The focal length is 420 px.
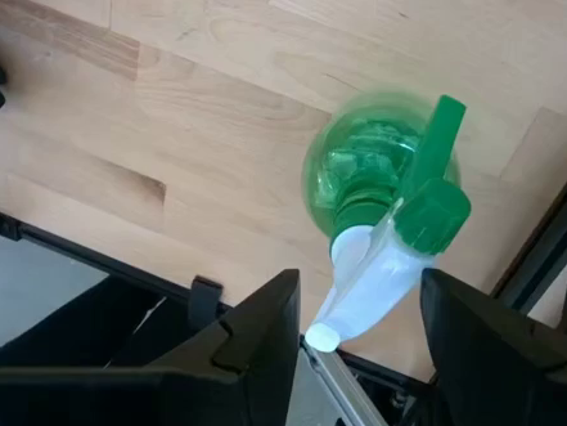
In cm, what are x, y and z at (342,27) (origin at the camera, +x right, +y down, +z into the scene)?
(3.4, -10.6, 23.6)

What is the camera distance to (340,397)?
1.033ft

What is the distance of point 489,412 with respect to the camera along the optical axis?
69 millimetres

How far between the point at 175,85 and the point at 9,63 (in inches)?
5.14

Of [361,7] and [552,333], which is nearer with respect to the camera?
[552,333]

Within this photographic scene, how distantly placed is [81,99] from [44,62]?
3.4 centimetres

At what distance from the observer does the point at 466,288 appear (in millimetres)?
87

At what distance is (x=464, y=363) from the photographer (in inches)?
3.04

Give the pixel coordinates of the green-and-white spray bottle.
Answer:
(387, 231)

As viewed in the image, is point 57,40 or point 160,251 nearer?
point 57,40

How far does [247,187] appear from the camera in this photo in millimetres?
308

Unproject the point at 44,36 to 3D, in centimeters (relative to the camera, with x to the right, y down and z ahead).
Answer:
(-16.2, -12.0, 29.4)

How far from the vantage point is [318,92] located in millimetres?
258

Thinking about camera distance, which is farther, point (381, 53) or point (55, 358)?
point (55, 358)

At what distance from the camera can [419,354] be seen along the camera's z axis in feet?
1.128

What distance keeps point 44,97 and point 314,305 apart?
0.262 m

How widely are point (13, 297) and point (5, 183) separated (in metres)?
1.616

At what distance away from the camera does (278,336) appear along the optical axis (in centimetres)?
7.7
